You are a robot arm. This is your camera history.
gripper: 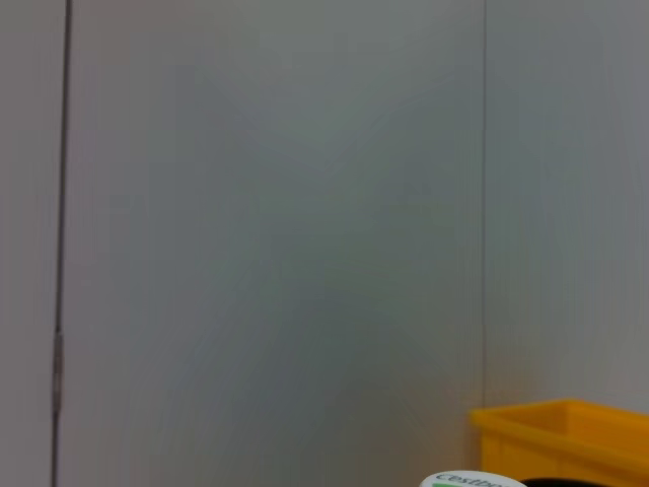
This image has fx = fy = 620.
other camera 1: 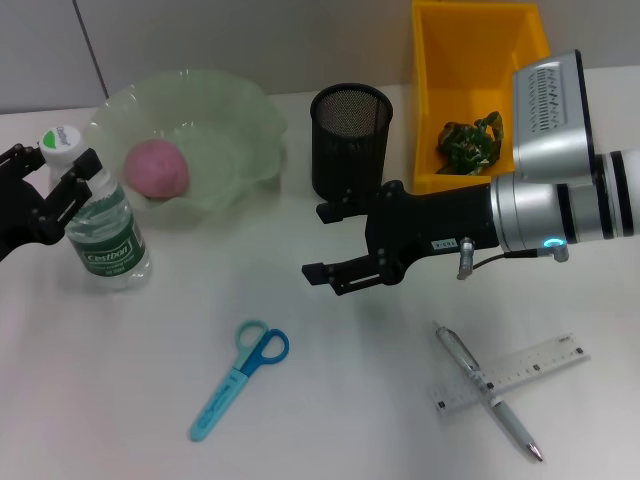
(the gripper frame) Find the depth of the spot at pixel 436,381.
56.6 centimetres
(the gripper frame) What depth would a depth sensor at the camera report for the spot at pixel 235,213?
43.5 centimetres
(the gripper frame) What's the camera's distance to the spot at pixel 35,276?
35.5 centimetres
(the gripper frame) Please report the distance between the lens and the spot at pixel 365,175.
51.6 centimetres
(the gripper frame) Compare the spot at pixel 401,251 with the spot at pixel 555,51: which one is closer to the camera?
The spot at pixel 401,251
